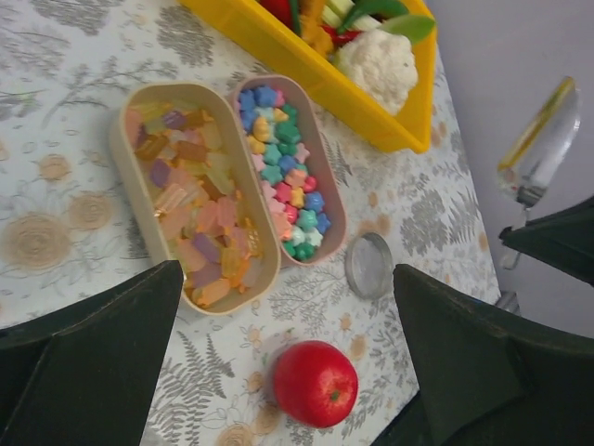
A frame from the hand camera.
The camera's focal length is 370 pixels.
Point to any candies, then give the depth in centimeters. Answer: [200, 200], 31 cm
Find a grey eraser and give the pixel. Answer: I can't tell, because I don't see any grey eraser.
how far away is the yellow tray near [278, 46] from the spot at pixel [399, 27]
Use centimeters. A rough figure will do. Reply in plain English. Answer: I get 17 cm.
